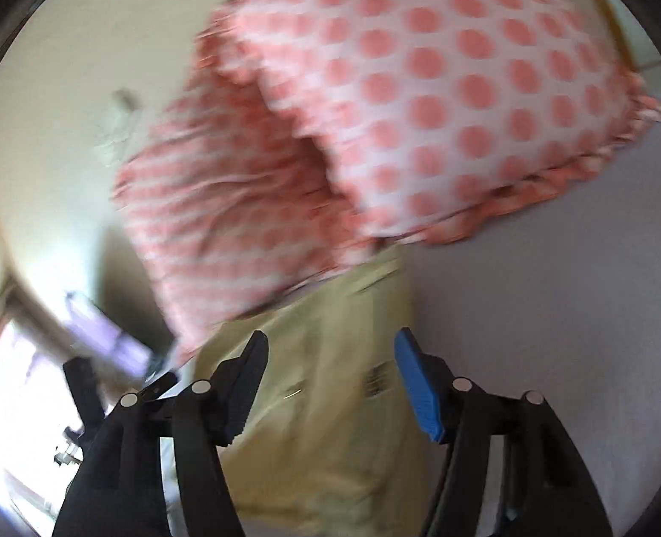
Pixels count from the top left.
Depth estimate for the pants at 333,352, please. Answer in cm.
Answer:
~19.9 cm.
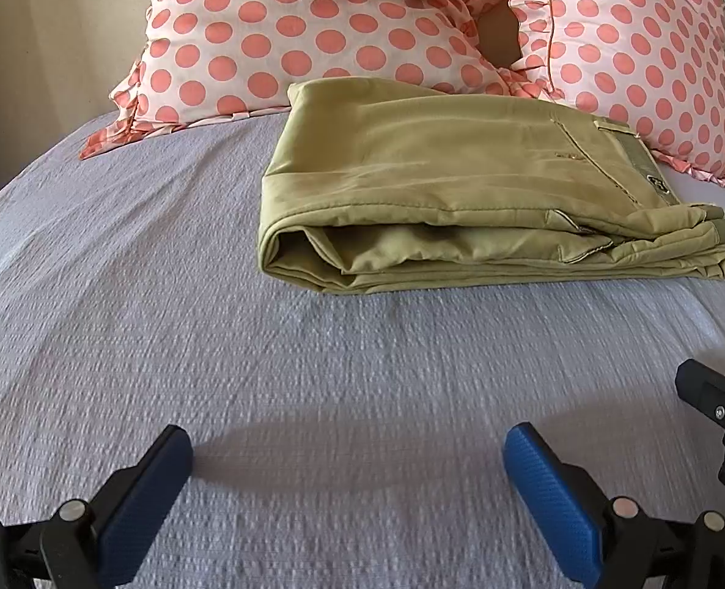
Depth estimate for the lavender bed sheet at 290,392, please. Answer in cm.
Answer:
~12.0 cm.
